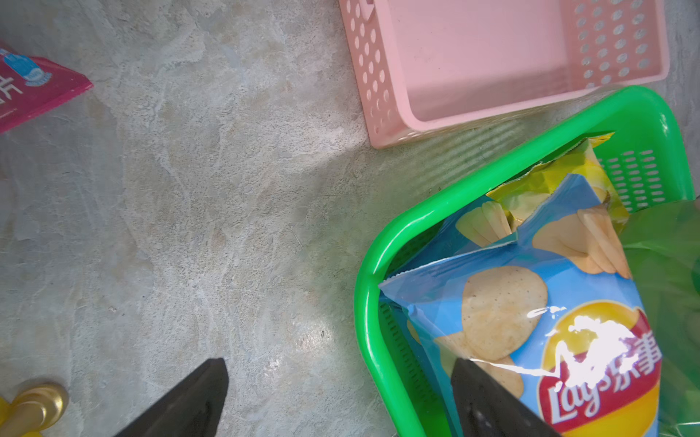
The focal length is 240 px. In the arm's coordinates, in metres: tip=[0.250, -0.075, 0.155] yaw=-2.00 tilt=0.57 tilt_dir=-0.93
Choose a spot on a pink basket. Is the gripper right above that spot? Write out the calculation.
Pink basket: at (455, 62)
Spot straight below the gripper: (297, 286)
Gap right in the image ≈ 0.174 m
Gap up in the image ≈ 0.226 m
Image right, in the arm's axes = (cos(yaw), sin(yaw)) = (cos(-2.00), sin(-2.00)) = (-0.416, -0.909)
Image up, in the arm's axes = (-sin(yaw), cos(yaw)) = (0.909, -0.416)
Move = gap right × image right + gap up × image up = 0.174 × (-0.416, -0.909) + 0.226 × (0.909, -0.416) = (0.133, -0.252) m
Goal = tip + move = (0.250, -0.075) + (0.133, -0.252) = (0.383, -0.327) m
Distance to move = √(0.133² + (-0.252)²) = 0.285 m
Lined up (within 0.02 m)? 0.285 ≥ 0.02, so no
